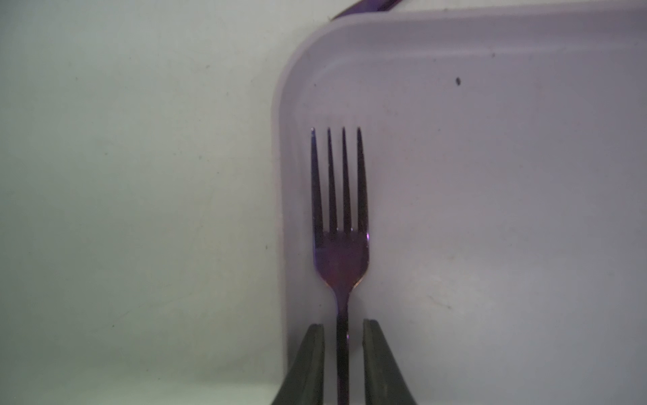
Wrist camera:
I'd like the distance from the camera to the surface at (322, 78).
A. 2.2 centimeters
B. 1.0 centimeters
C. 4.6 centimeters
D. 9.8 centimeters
D. 9.8 centimeters
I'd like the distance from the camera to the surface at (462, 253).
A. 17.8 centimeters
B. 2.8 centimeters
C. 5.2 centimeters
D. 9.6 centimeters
D. 9.6 centimeters
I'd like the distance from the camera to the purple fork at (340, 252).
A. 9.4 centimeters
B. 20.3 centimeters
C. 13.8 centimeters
A. 9.4 centimeters
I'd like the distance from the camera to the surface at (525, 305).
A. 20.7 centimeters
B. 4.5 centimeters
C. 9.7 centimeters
C. 9.7 centimeters
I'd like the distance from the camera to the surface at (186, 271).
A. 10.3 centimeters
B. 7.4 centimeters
A. 10.3 centimeters
